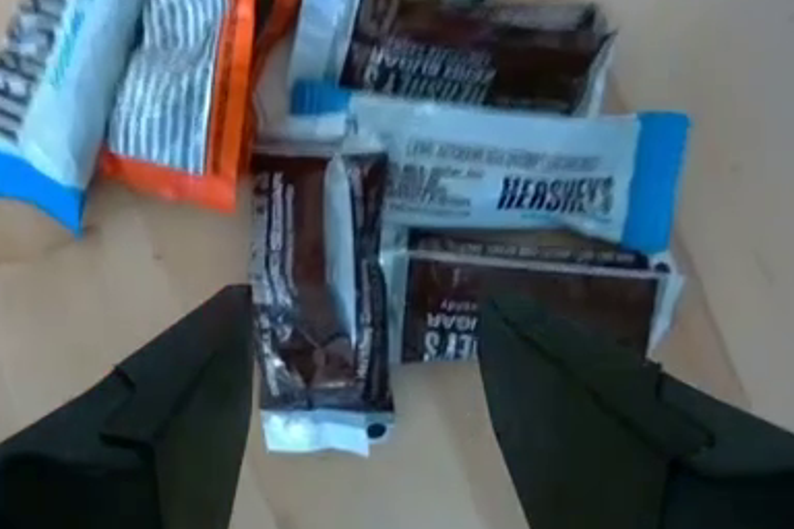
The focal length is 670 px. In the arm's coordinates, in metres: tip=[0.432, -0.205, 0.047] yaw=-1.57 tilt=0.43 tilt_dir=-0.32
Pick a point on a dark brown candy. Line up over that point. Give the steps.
Dark brown candy: at (317, 294)
Going straight down, the gripper lands at: (335, 298)
Gap right in the image ≈ -0.003 m
Gap up in the image ≈ 0.001 m
Image right, in the arm's axes = (cos(yaw), sin(yaw)) = (cos(-1.57), sin(-1.57)) = (0.001, -1.000)
Image up, in the arm's axes = (-sin(yaw), cos(yaw)) = (1.000, 0.001)
Move = gap right × image right + gap up × image up = -0.003 × (0.001, -1.000) + 0.001 × (1.000, 0.001) = (0.001, 0.003) m
New position = tip + move = (0.432, -0.205) + (0.001, 0.003) = (0.433, -0.202) m
Length of the move = √(0.001² + 0.003²) = 0.003 m
Lined up before the move (within 0.02 m)? 0.003 < 0.02, so yes
